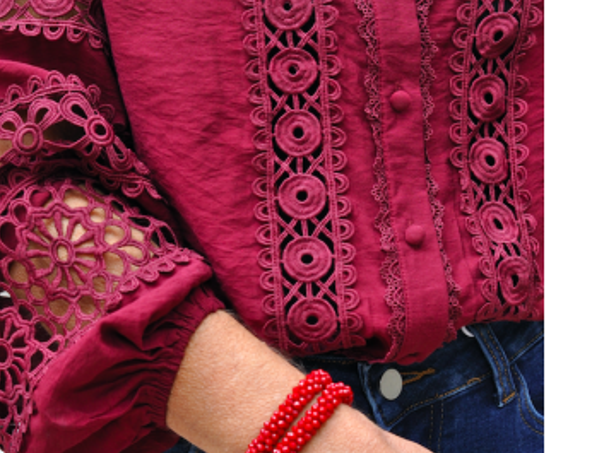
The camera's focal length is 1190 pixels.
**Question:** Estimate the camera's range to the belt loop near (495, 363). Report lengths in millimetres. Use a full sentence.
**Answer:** Relative to the camera, the belt loop near (495, 363) sits at a depth of 686 mm.

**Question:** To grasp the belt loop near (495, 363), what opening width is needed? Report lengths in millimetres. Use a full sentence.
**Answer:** The real width of the belt loop near (495, 363) is roughly 11 mm.

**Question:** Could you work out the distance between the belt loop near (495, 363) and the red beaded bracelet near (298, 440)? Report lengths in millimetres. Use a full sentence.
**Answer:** Between the belt loop near (495, 363) and the red beaded bracelet near (298, 440), the distance is 175 mm.

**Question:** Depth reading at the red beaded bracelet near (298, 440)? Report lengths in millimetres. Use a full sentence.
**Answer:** From the lens, the red beaded bracelet near (298, 440) is about 561 mm away.

